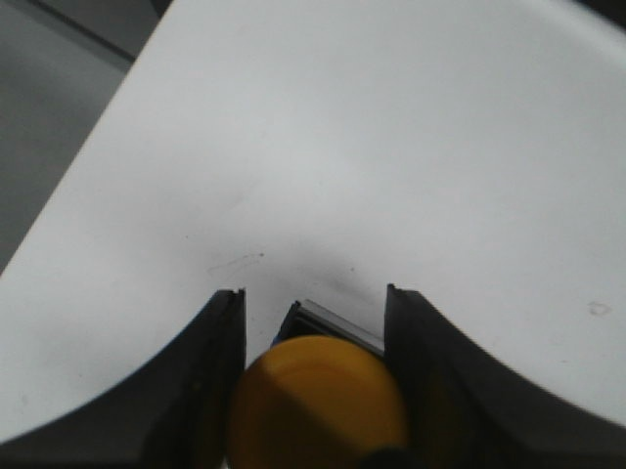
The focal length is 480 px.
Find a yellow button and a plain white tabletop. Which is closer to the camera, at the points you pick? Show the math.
Yellow button: at (319, 401), depth ≈ 10.1 cm
Plain white tabletop: at (392, 148), depth ≈ 21.6 cm
Compare the depths: 10.1 < 21.6
Closer to the camera: yellow button
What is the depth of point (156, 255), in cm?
20.5
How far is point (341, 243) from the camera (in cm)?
21.1
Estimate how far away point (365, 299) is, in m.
0.209
